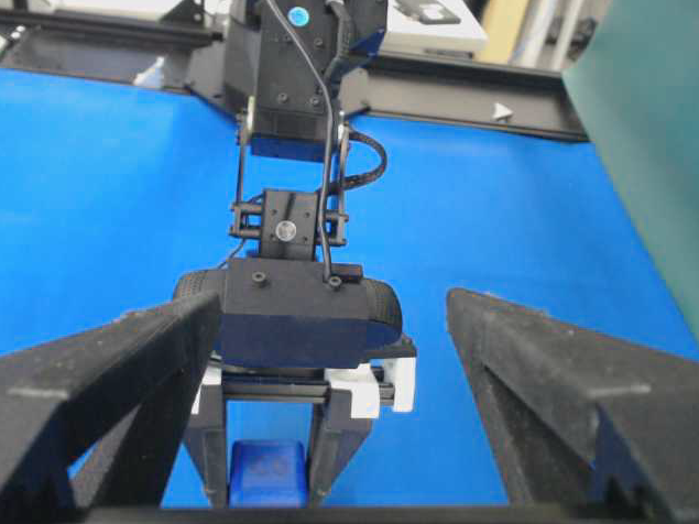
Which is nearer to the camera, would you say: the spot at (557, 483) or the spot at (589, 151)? The spot at (557, 483)
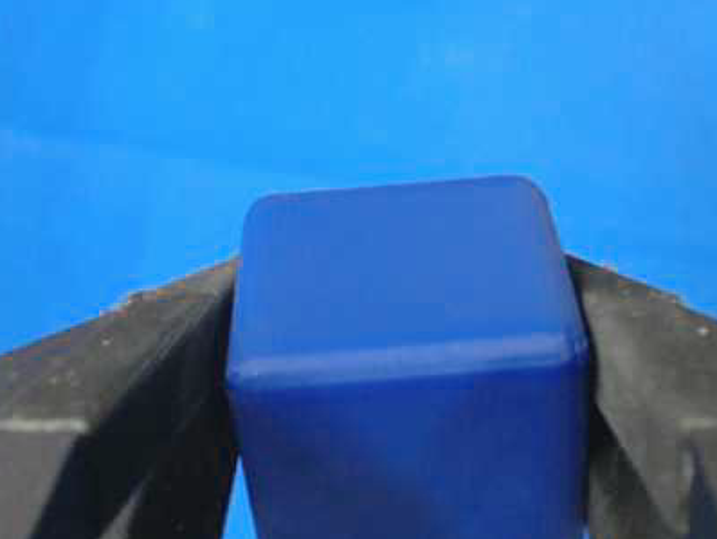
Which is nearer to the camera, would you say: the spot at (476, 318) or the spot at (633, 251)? The spot at (476, 318)
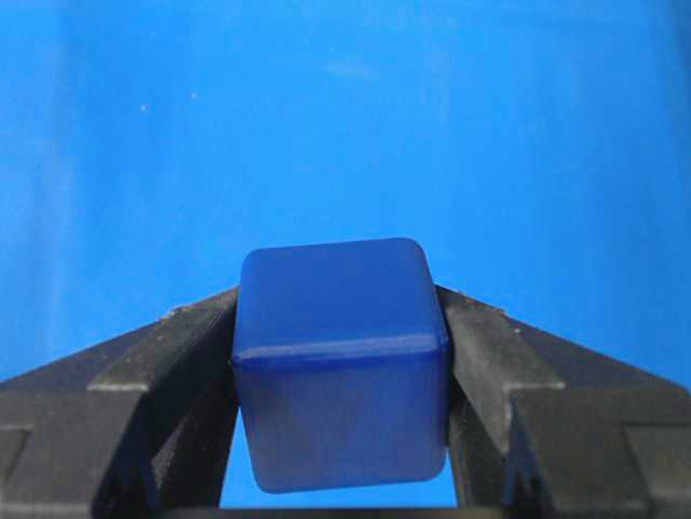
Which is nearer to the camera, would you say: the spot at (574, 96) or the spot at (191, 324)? The spot at (191, 324)
